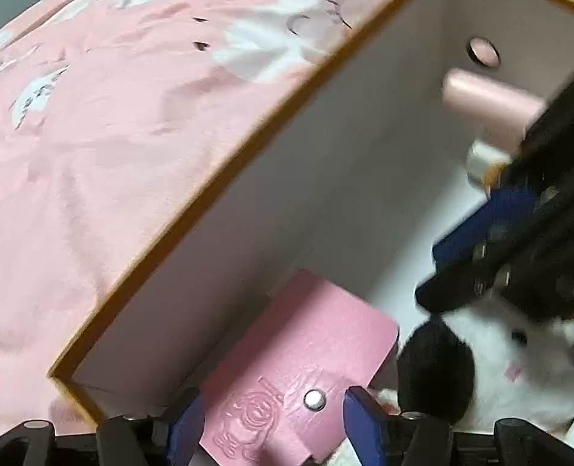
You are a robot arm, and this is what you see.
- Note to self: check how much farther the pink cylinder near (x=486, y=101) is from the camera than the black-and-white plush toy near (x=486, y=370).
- around 7.5 centimeters
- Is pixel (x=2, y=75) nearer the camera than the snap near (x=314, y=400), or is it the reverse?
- the snap near (x=314, y=400)
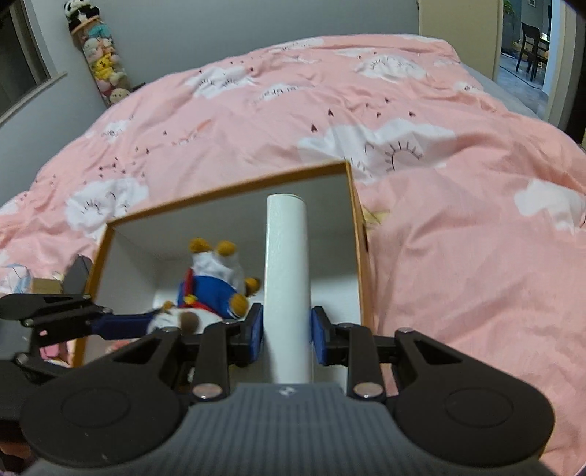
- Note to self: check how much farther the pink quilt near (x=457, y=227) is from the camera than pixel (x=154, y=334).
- around 14.2 centimeters
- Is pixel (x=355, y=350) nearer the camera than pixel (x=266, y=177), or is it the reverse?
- pixel (x=355, y=350)
